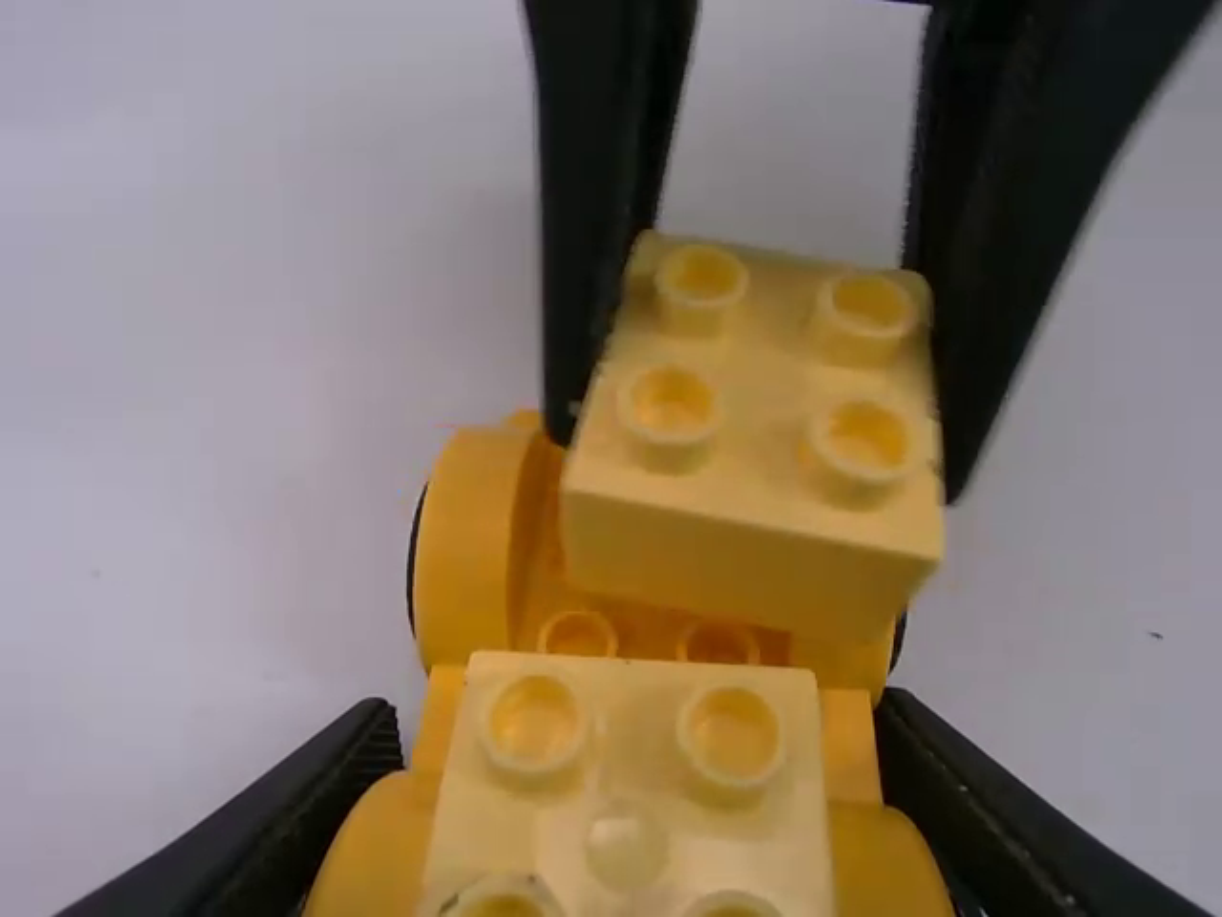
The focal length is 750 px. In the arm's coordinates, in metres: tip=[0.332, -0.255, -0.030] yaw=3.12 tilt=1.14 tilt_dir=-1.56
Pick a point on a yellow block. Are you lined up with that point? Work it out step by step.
Yellow block: at (753, 482)
Spot straight below the gripper: (631, 736)
Offset right in the image ≈ 0.014 m
Offset up in the image ≈ 0.006 m
Image right, in the arm's axes = (cos(yaw), sin(yaw)) = (cos(3.12), sin(3.12)) = (-1.000, 0.022)
Image up, in the arm's axes = (-sin(yaw), cos(yaw)) = (-0.022, -1.000)
Move = offset right × image right + offset up × image up = 0.014 × (-1.000, 0.022) + 0.006 × (-0.022, -1.000) = (-0.014, -0.006) m
Target = tip + move = (0.332, -0.255) + (-0.014, -0.006) = (0.318, -0.261) m
Distance to move = √((-0.014)² + (-0.006)²) = 0.015 m
Lined up (within 0.02 m)? 0.015 < 0.02, so yes
